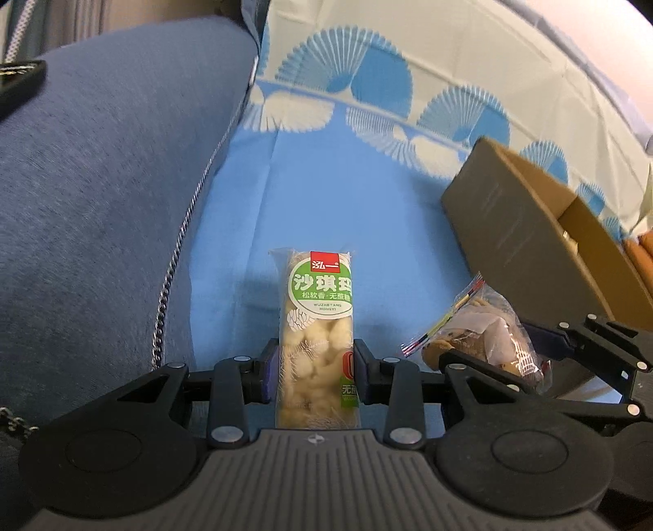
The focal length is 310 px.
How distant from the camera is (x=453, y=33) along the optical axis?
43.9 centimetres

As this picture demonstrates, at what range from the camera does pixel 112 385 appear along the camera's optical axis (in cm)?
9.8

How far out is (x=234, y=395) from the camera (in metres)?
0.077

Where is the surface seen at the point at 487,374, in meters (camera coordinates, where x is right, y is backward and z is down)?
(0.063, -0.095, 0.038)

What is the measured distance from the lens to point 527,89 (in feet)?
1.671

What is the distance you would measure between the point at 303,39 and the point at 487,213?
1.456 feet

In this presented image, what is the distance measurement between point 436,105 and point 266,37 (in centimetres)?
37.5

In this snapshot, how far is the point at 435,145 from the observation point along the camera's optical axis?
585 mm

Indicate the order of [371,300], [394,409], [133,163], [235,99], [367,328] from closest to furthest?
[394,409] → [133,163] → [367,328] → [371,300] → [235,99]

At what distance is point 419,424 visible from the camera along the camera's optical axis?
0.062m

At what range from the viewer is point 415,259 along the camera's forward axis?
0.332 m

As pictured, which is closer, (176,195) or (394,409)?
(394,409)

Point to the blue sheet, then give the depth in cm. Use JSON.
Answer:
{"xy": [347, 213], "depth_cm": 35.1}

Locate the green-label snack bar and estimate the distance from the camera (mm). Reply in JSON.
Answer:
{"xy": [318, 327], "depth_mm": 144}

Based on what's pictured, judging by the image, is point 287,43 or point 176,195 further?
point 287,43

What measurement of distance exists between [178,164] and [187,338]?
0.117 meters

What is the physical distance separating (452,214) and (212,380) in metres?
0.418

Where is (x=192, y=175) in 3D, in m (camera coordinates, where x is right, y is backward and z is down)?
(-0.101, -0.218, -0.077)

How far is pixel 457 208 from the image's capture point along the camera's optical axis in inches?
15.74
